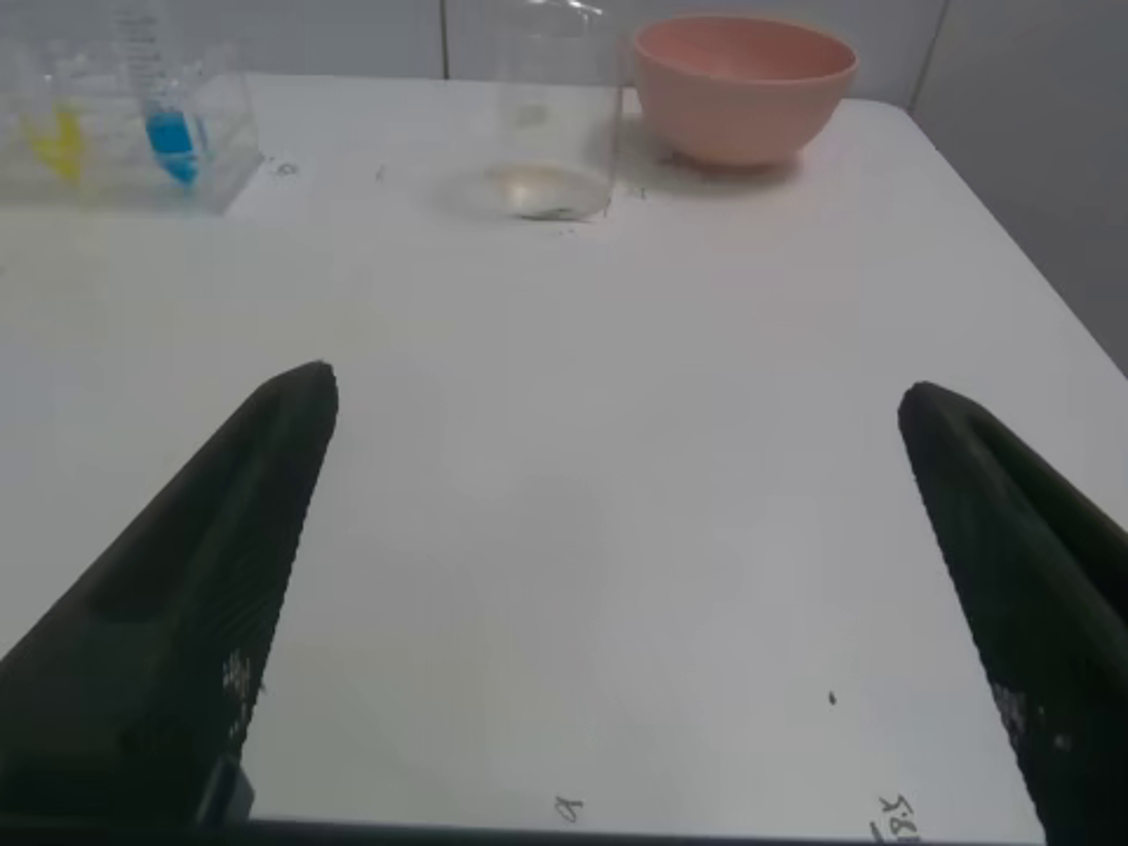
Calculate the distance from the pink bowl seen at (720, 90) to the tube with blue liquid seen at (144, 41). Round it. Best guess: 32 centimetres.
